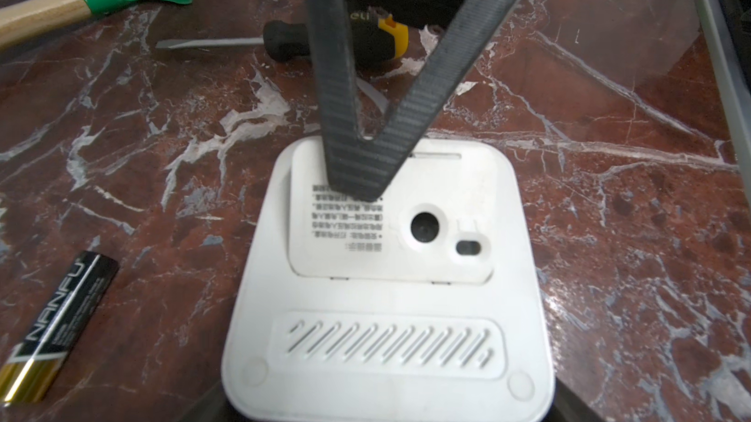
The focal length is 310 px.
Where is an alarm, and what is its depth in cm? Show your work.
Position in the image: (387, 309)
Edges: (241, 279), (539, 289)
Apparent size = sqrt((539 - 241)**2 + (289 - 279)**2) = 298 px
Physical size ~ 8.0 cm
Distance = focal length * physical size / apparent size = 310 * 8.0 / 298 = 8.3 cm
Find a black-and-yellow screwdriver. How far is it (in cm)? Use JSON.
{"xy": [372, 42], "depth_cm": 18.1}
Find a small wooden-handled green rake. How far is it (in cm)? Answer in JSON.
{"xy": [43, 13], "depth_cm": 19.6}
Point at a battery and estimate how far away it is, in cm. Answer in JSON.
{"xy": [54, 332], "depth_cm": 10.8}
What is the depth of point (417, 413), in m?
0.070
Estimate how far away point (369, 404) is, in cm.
7.0
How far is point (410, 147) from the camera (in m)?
0.081
